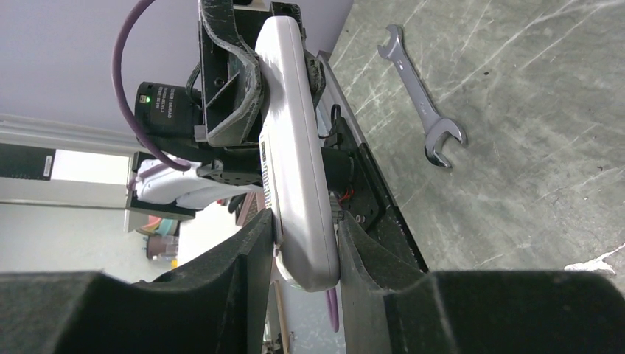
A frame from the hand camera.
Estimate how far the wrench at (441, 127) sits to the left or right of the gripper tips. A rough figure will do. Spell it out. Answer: Right by thirteen centimetres.
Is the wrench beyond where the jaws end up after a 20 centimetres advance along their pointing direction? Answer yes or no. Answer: No.
